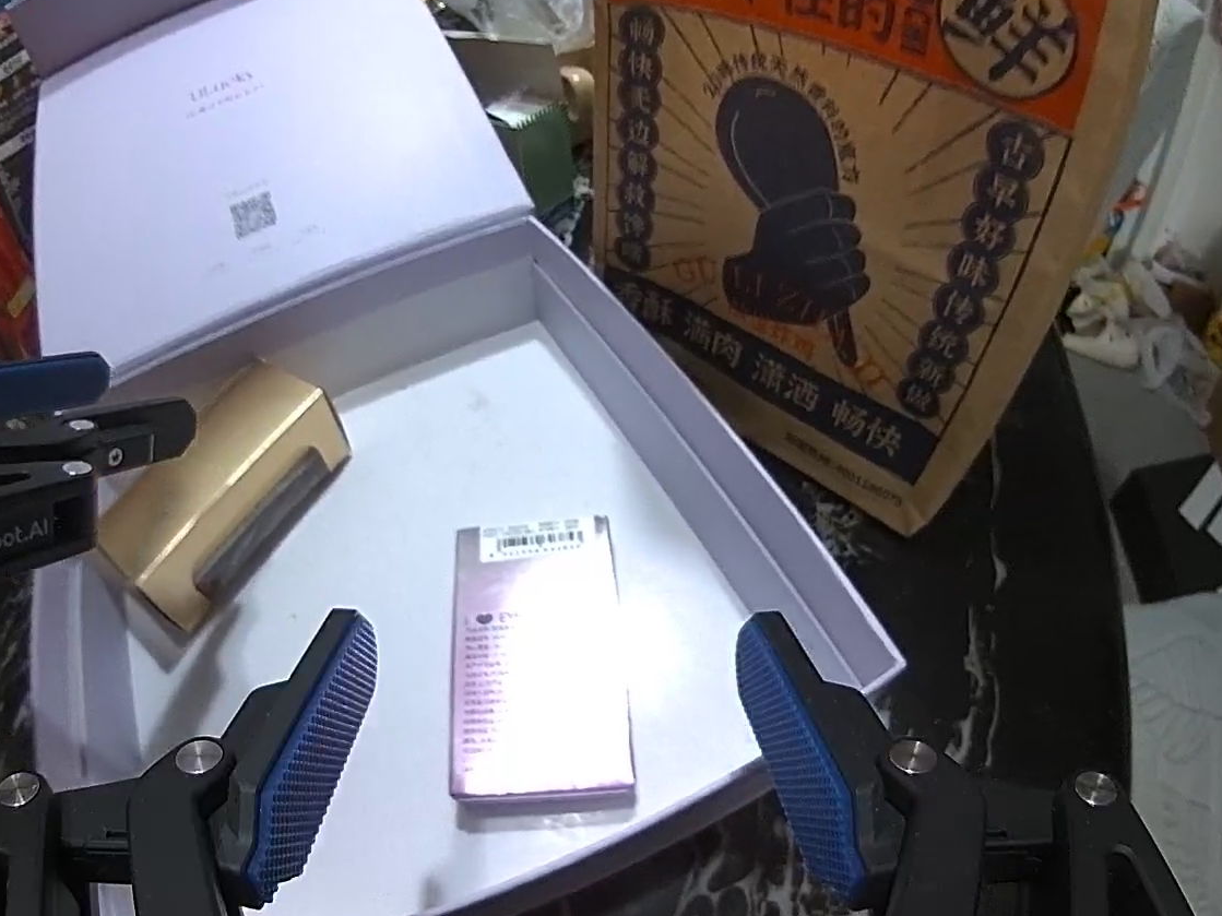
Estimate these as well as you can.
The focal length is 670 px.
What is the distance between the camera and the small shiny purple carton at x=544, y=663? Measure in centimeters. 18.5 cm.
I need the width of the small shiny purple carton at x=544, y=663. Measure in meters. 0.051 m.
